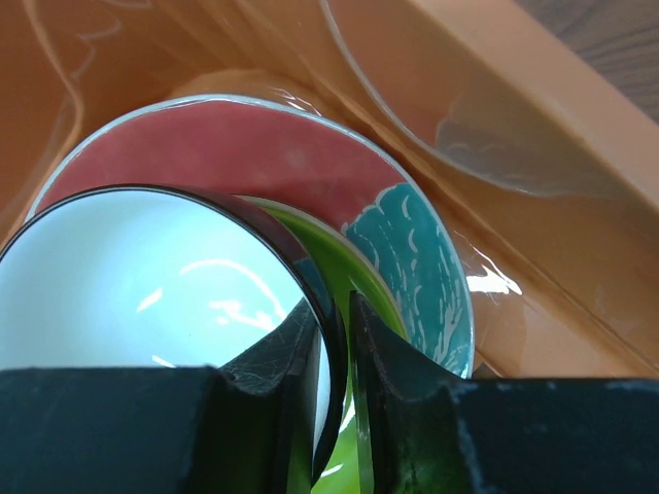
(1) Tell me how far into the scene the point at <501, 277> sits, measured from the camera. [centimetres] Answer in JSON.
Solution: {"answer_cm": 20}
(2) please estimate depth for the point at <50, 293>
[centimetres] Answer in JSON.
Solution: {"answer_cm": 14}
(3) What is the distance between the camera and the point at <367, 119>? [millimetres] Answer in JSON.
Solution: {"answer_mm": 156}
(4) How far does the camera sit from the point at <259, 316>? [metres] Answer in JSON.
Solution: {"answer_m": 0.15}
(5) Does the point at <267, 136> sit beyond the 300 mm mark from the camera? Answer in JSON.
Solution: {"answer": false}
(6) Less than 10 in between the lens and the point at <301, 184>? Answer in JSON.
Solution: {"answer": true}
